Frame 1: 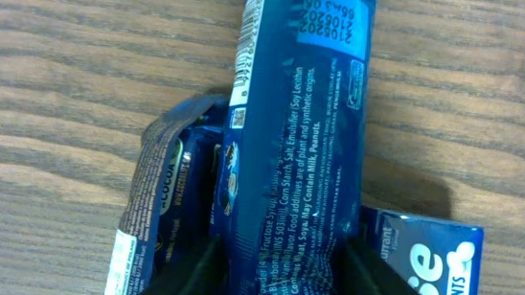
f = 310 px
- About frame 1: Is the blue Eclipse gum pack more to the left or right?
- right
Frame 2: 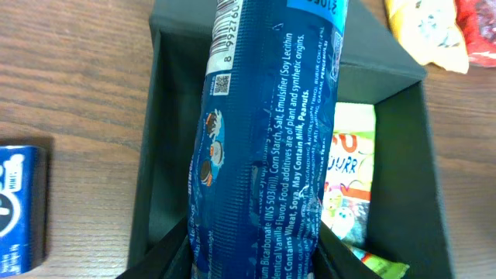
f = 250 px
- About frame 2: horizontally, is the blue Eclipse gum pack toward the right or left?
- left
